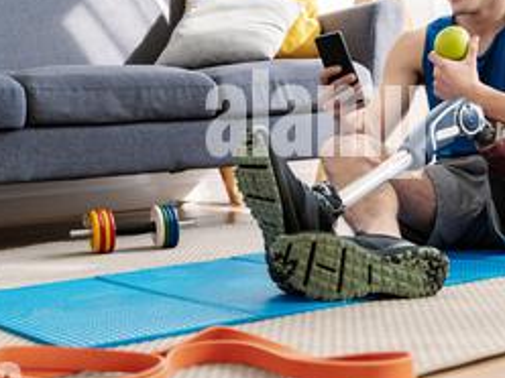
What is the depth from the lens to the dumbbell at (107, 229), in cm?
234.4
